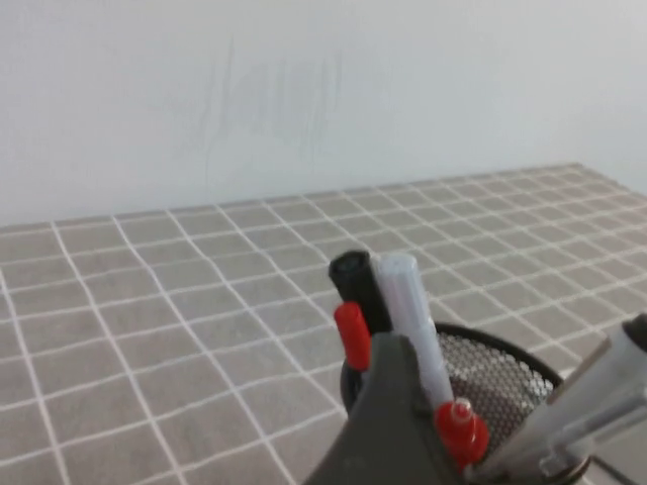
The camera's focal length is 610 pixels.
The range from the camera to point (538, 270) is 56 centimetres.
Between point (340, 427) and point (273, 326), the distance is 10 centimetres.
The difference in camera distance, point (482, 45) minus point (94, 423), is 37 centimetres.
Taking depth into account, point (94, 423) and point (342, 380) are 17 centimetres apart.
The vector from point (482, 45) to point (538, 270) has a length of 28 centimetres.
From the viewpoint of this photo, point (342, 380) is 23 centimetres away.
Of the pair point (340, 427) and point (273, 326), the one farther out is point (273, 326).
